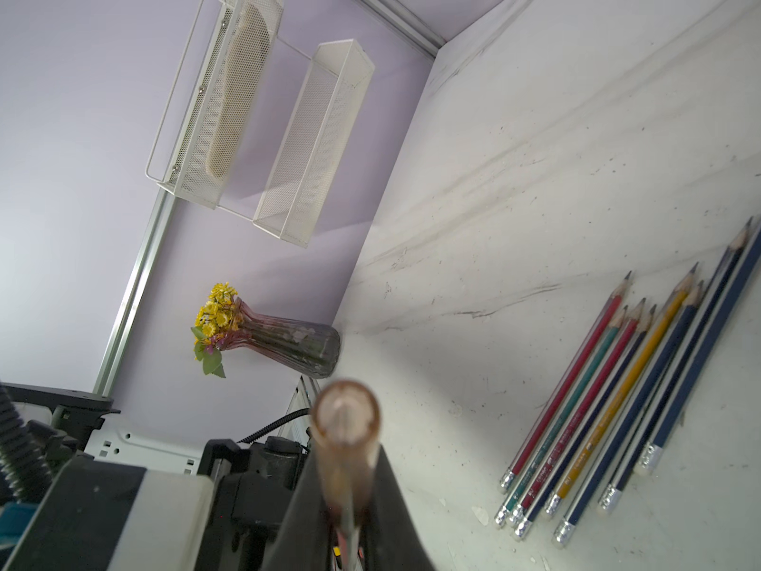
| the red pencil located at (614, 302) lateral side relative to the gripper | right |
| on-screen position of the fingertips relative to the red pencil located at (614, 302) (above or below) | below |
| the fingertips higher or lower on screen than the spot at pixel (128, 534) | higher |
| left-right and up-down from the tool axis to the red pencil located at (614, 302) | right 20 centimetres, then down 3 centimetres |
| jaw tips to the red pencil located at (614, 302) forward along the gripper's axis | 14 centimetres |
